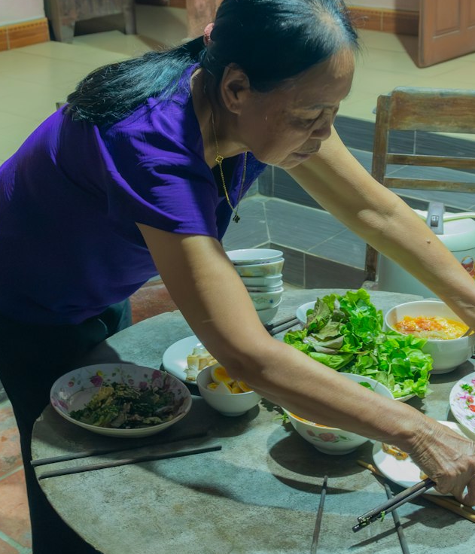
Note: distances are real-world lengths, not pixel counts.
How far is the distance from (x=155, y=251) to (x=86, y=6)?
20.4ft

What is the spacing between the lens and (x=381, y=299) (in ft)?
7.38

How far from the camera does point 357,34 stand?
157 centimetres

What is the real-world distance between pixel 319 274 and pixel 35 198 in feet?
9.28

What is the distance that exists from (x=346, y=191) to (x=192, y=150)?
0.55m

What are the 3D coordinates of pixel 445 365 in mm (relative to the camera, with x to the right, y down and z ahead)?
(438, 187, 1917)

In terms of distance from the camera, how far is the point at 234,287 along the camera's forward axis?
4.99 feet

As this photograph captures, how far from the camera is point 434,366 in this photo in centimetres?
191

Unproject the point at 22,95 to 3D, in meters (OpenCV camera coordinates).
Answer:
(-1.36, -1.15, 5.85)

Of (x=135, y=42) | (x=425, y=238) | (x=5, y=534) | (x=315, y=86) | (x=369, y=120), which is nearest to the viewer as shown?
(x=315, y=86)

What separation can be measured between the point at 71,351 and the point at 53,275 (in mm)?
243

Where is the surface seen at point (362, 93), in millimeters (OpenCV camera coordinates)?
(785, -1150, 5728)

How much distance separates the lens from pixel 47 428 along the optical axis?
177 cm

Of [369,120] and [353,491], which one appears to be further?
[369,120]

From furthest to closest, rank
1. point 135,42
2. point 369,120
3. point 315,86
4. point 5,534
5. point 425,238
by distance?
1. point 135,42
2. point 369,120
3. point 5,534
4. point 425,238
5. point 315,86

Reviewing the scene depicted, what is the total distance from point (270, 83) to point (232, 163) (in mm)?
307

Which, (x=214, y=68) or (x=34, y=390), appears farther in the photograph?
(x=34, y=390)

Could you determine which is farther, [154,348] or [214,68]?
[154,348]

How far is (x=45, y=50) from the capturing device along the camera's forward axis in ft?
23.0

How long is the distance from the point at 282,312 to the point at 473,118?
116 cm

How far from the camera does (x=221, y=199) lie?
71.1 inches

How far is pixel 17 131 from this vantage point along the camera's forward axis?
5146 mm

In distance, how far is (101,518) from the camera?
152cm
